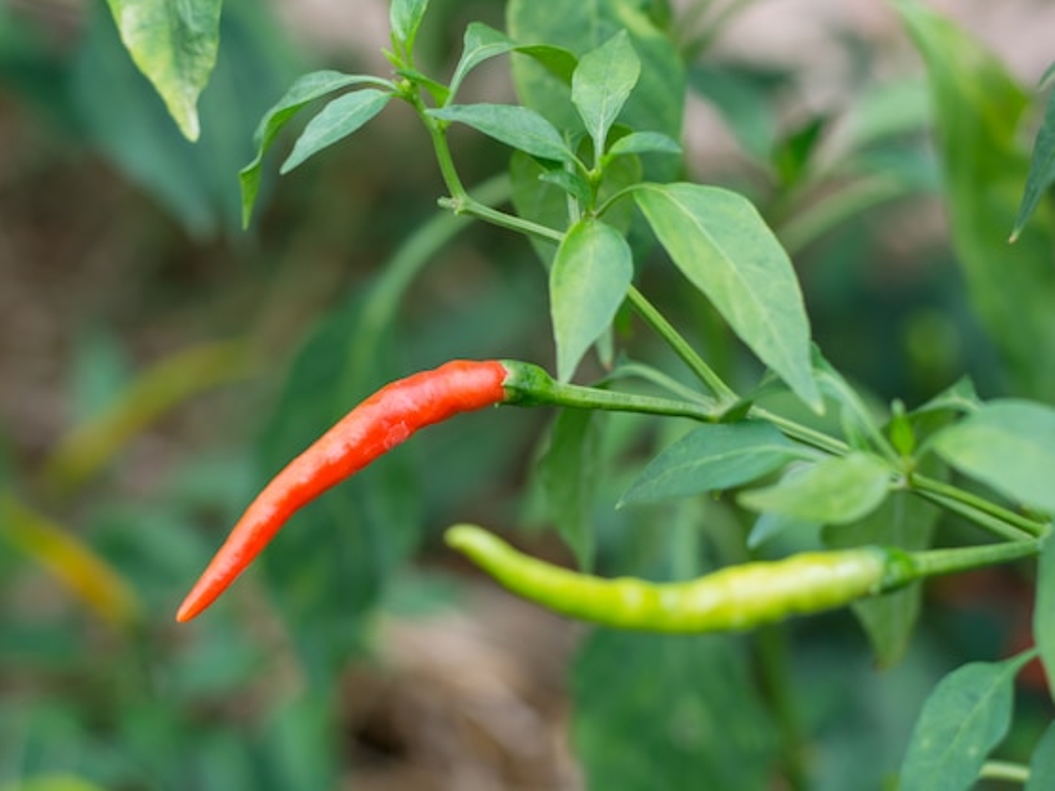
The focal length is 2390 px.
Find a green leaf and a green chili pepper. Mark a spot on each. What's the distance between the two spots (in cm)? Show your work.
Green leaf: pixel (736, 272), depth ≈ 31.2 cm
Green chili pepper: pixel (692, 598), depth ≈ 30.7 cm
Gap across the image ≈ 4.2 cm
Depth gap = 31.2 - 30.7 = 0.5 cm
Distance = √(gap across the image² + depth gap²) = √(4.2² + 0.5²) = 4.2 cm
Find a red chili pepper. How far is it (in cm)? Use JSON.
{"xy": [350, 457], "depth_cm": 32.4}
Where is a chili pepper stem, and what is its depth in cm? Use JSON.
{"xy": [592, 398], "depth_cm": 32.7}
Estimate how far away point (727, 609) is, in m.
0.31
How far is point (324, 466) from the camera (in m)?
0.32
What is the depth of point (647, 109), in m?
0.40
